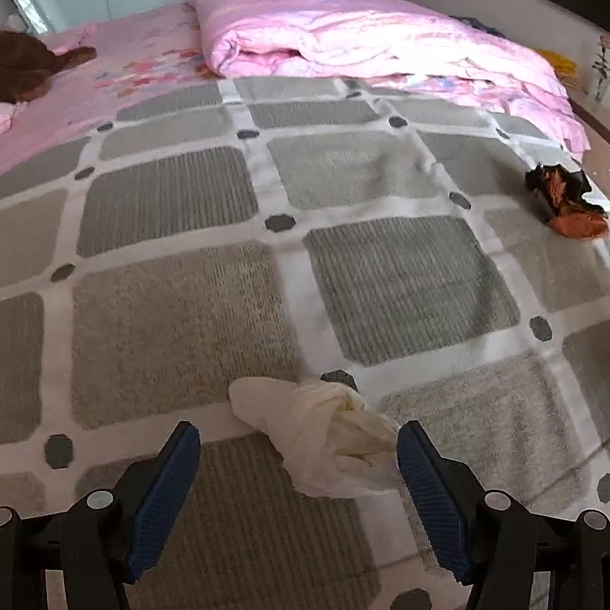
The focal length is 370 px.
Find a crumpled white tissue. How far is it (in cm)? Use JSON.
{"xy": [326, 439], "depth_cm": 12.1}
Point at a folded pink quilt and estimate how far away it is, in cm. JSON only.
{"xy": [356, 39], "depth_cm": 55.8}
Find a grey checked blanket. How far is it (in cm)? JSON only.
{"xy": [178, 322], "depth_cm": 16.5}
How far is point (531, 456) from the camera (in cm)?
14.1
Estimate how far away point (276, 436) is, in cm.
12.9
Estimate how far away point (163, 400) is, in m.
0.147
